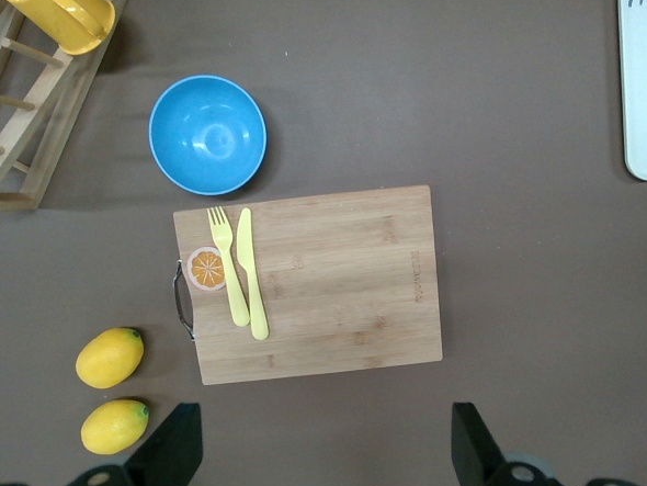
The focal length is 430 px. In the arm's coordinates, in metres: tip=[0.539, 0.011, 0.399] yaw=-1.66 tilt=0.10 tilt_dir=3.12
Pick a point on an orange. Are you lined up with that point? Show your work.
Orange: at (205, 269)
Spot straight below the gripper: (344, 243)
Offset right in the image ≈ -0.179 m
Offset up in the image ≈ -0.029 m
Image right, in the arm's axes = (cos(yaw), sin(yaw)) = (cos(-1.66), sin(-1.66)) = (-0.089, -0.996)
Image up, in the arm's axes = (-sin(yaw), cos(yaw)) = (0.996, -0.089)
Move = offset right × image right + offset up × image up = -0.179 × (-0.089, -0.996) + (-0.029) × (0.996, -0.089) = (-0.013, 0.181) m
New position = tip + move = (0.539, 0.011) + (-0.013, 0.181) = (0.526, 0.192) m
Length of the move = √((-0.013)² + 0.181²) = 0.181 m
Lined up (within 0.02 m)? 0.181 ≥ 0.02, so no
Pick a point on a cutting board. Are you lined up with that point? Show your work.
Cutting board: at (347, 260)
Spot straight below the gripper: (344, 243)
Offset right in the image ≈ 0.003 m
Offset up in the image ≈ -0.023 m
Image right, in the arm's axes = (cos(yaw), sin(yaw)) = (cos(-1.66), sin(-1.66)) = (-0.089, -0.996)
Image up, in the arm's axes = (-sin(yaw), cos(yaw)) = (0.996, -0.089)
Move = offset right × image right + offset up × image up = 0.003 × (-0.089, -0.996) + (-0.023) × (0.996, -0.089) = (-0.023, -0.001) m
New position = tip + move = (0.539, 0.011) + (-0.023, -0.001) = (0.516, 0.010) m
Length of the move = √((-0.023)² + (-0.001)²) = 0.023 m
Lined up (within 0.02 m)? 0.023 ≥ 0.02, so no
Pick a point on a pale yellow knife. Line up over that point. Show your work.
Pale yellow knife: at (245, 233)
Spot straight below the gripper: (344, 243)
Offset right in the image ≈ -0.126 m
Offset up in the image ≈ 0.017 m
Image right, in the arm's axes = (cos(yaw), sin(yaw)) = (cos(-1.66), sin(-1.66)) = (-0.089, -0.996)
Image up, in the arm's axes = (-sin(yaw), cos(yaw)) = (0.996, -0.089)
Move = offset right × image right + offset up × image up = -0.126 × (-0.089, -0.996) + 0.017 × (0.996, -0.089) = (0.028, 0.124) m
New position = tip + move = (0.539, 0.011) + (0.028, 0.124) = (0.567, 0.135) m
Length of the move = √(0.028² + 0.124²) = 0.127 m
Lined up before moving (within 0.02 m)? 0.127 ≥ 0.02, so no
